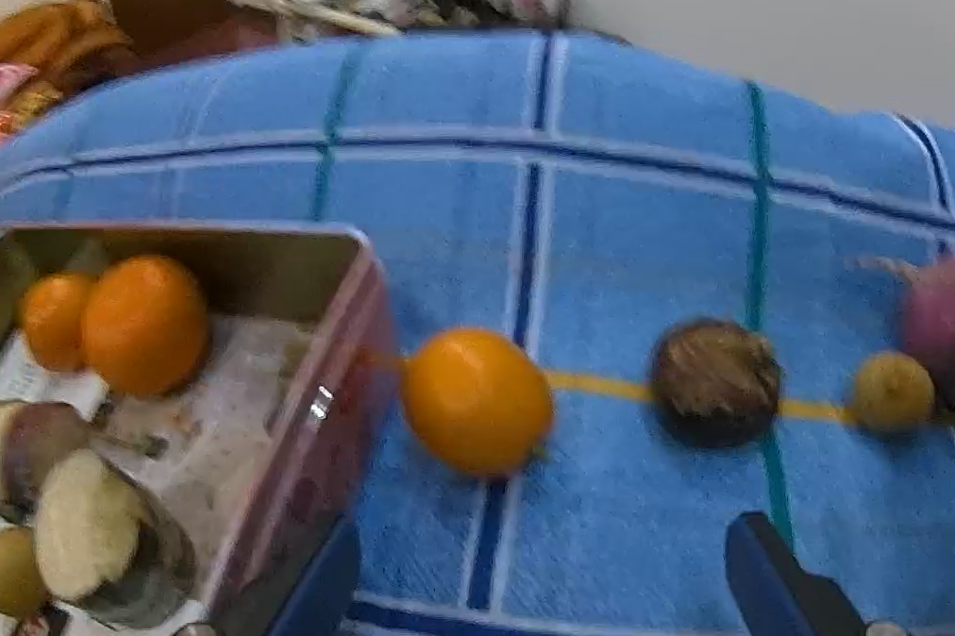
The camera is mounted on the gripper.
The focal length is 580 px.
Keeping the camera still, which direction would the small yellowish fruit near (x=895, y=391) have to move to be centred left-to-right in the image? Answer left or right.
left
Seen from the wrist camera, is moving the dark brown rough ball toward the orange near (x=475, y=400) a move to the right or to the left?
left
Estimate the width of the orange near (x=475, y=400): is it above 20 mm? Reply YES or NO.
YES
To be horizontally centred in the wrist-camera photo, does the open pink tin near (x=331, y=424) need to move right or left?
right
